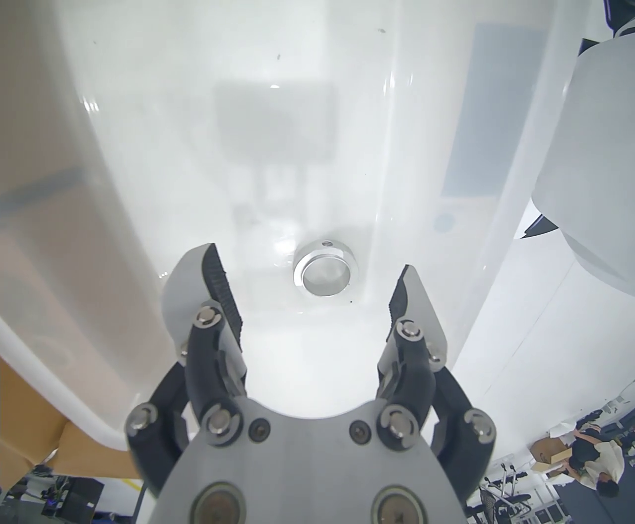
Q: How far does the camera sit from point [104, 103]?
A: Approximately 4.7 inches
Q: camera to point [552, 349] distance pls
A: Approximately 63.1 inches
Q: From the camera's viewpoint, is point [99, 308] closer in than point [540, 301]? Return a boolean.
A: True
Q: Distance between point [552, 349] and point [104, 103] please
A: Approximately 98.4 inches
Q: Which one's further back, point [343, 258] or point [282, 147]?
A: Point [343, 258]
Q: the depth at point [61, 113]?
A: Approximately 4.3 inches
